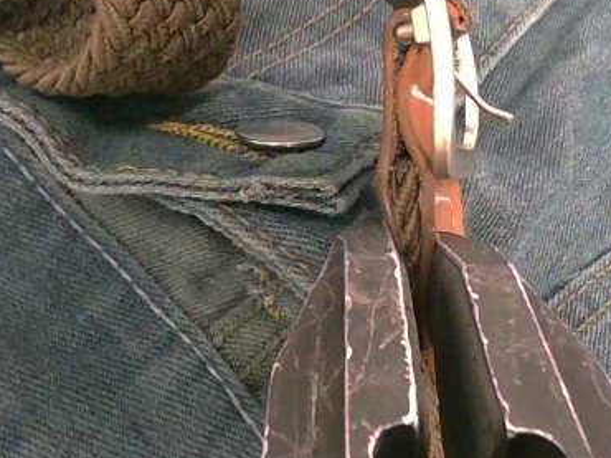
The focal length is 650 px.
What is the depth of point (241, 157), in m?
0.131
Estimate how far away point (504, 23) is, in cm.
17.2
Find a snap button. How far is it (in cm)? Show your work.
Pixel: (281, 131)
Endpoints: (240, 138), (324, 132)
Size in pixels = sqrt((324 - 240)^2 + (138 - 132)^2) = 84 px
Physical size: about 1.8 cm
Distance = focal length * physical size / size in pixels = 650 * 1.8 / 84 = 13.9 cm
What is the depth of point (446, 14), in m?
0.101
